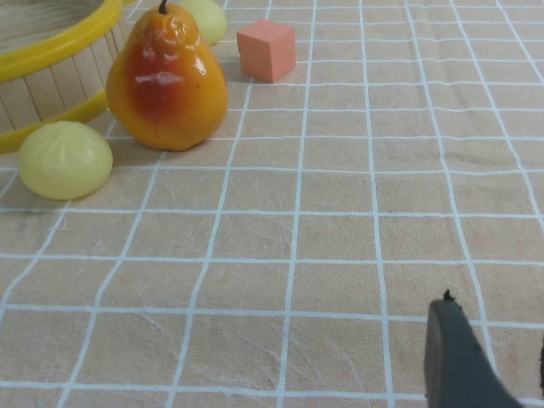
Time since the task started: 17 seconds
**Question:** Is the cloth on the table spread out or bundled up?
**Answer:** The cloth is spread out over the table.

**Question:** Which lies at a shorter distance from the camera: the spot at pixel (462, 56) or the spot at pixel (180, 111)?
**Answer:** The spot at pixel (180, 111).

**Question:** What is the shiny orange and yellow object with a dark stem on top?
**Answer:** A pear

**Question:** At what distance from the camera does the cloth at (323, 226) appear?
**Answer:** 30.0 cm.

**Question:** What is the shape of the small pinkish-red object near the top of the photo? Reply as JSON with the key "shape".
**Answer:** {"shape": "cube"}

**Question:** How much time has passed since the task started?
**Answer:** 17 seconds

